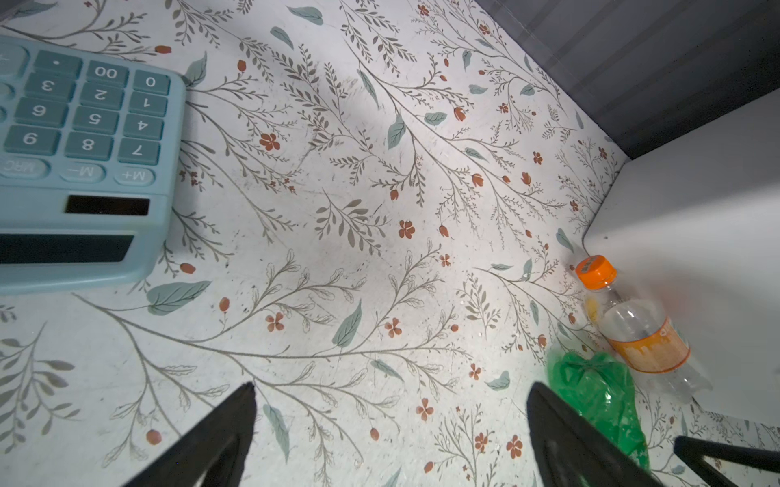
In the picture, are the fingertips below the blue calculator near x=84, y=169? yes
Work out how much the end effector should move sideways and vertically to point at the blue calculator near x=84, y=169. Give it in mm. left by 160, up by 56
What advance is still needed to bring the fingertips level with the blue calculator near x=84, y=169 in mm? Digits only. 87
